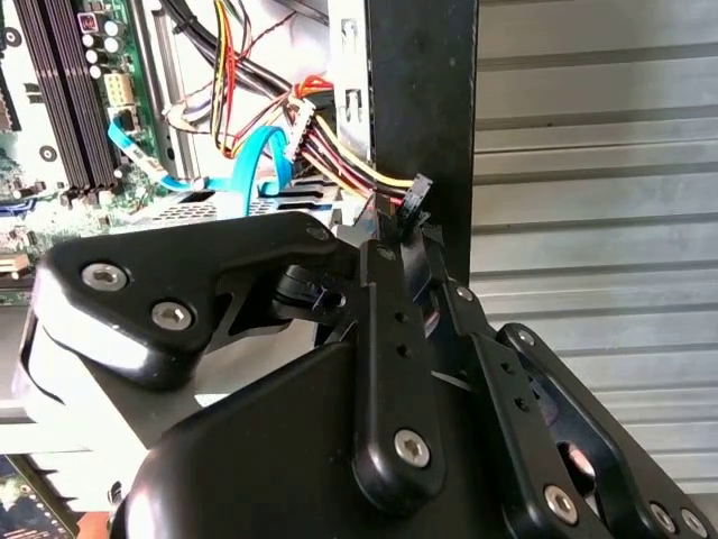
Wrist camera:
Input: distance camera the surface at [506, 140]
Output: About 327 millimeters
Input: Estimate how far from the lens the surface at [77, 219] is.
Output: About 337 millimeters
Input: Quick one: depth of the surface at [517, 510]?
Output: About 68 millimeters
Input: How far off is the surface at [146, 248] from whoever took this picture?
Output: About 82 millimeters
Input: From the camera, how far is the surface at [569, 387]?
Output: About 107 millimeters
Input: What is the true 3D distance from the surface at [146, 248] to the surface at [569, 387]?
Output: About 99 millimeters
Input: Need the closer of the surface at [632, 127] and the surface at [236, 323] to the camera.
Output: The surface at [236, 323]
